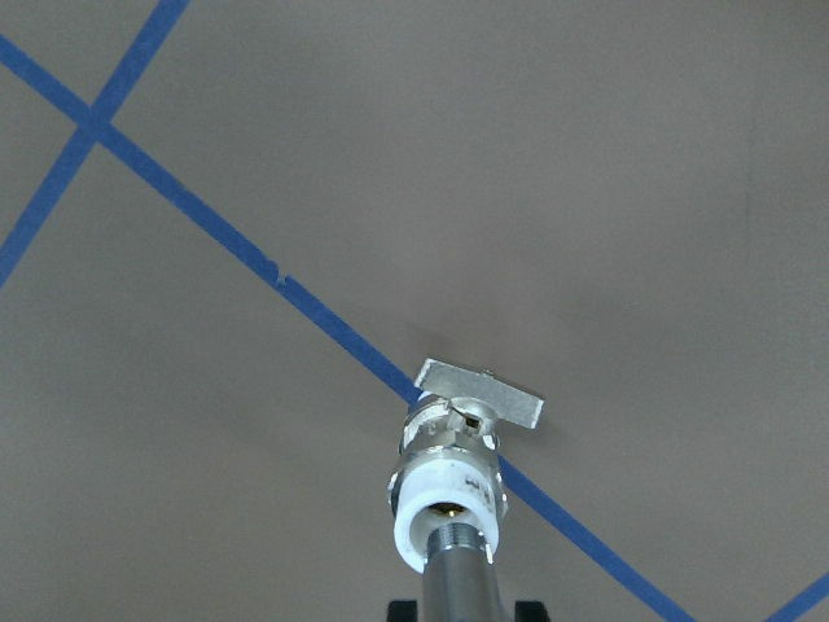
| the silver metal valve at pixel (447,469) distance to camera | 0.207 metres |
